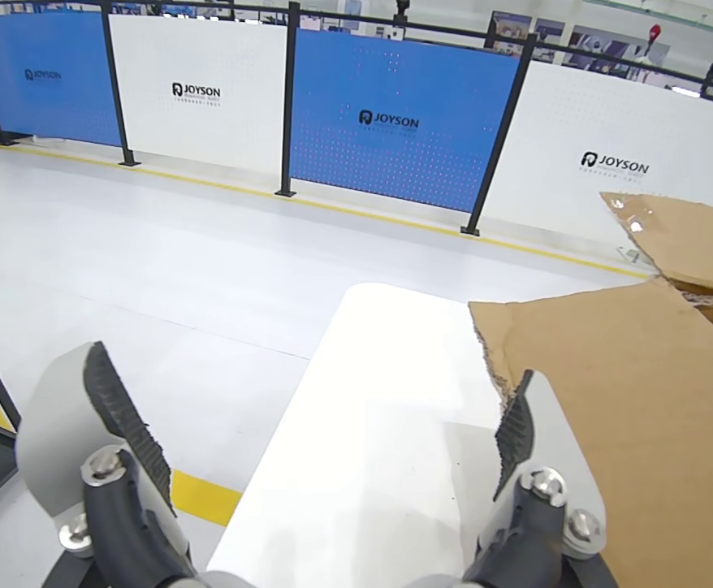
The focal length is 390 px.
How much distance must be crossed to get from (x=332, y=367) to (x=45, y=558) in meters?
0.894

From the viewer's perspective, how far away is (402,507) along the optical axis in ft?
0.820

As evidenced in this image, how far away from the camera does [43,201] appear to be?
7.755ft

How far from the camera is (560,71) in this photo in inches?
100.15

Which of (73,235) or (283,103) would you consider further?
(283,103)

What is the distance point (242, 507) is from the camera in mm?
227

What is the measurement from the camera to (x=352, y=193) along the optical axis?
10.219 feet

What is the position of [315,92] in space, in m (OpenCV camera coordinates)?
(-0.284, -1.368, 2.841)

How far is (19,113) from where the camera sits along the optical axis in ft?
10.941

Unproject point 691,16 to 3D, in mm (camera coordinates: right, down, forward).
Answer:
(3261, -2714, 4072)

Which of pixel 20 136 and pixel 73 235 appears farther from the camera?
pixel 20 136

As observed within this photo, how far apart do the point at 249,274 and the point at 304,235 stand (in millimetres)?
616

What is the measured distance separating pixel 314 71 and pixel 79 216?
5.819 ft

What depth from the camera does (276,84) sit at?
287.2 centimetres

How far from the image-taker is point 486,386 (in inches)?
15.16

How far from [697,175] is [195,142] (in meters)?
3.492

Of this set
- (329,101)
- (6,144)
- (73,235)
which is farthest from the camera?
(6,144)

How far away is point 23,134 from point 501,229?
421.5 centimetres

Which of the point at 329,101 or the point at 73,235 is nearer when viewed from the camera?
the point at 73,235

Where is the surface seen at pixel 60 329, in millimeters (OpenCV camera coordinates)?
(-1121, 121, 1361)

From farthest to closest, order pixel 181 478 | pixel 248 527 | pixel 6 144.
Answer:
pixel 6 144 > pixel 181 478 > pixel 248 527

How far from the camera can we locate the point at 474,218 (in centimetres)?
294.7

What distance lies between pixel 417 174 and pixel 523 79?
809 millimetres
